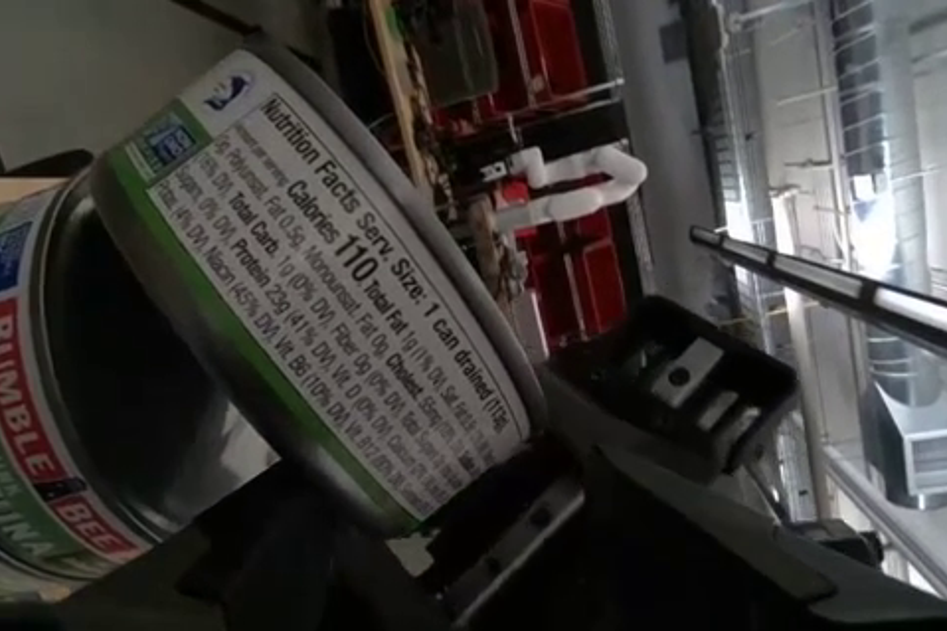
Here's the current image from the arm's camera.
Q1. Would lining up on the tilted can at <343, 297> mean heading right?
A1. no

